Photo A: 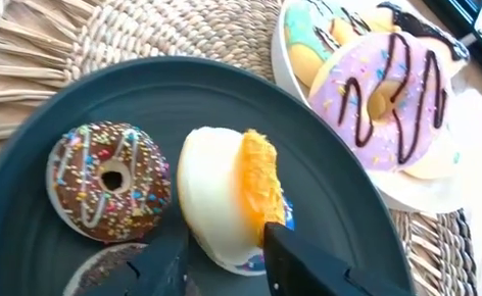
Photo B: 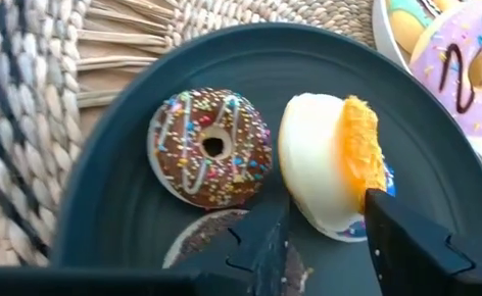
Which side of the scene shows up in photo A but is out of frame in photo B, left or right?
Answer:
Right
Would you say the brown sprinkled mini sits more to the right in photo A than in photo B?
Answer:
No
